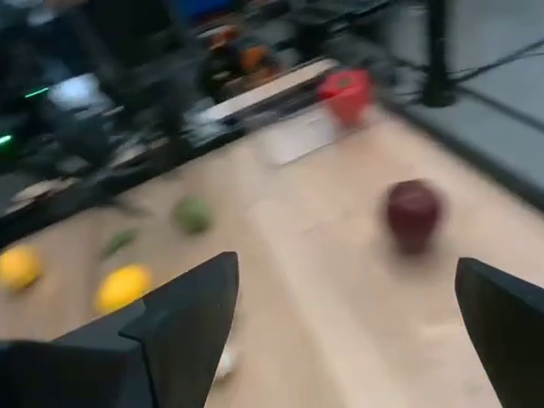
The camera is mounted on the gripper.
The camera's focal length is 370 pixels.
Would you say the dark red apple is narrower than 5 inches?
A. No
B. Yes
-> B
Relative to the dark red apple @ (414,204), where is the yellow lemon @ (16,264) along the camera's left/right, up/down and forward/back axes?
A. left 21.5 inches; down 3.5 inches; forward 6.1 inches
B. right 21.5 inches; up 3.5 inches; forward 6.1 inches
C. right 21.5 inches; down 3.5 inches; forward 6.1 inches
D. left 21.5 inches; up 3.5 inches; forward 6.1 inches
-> A
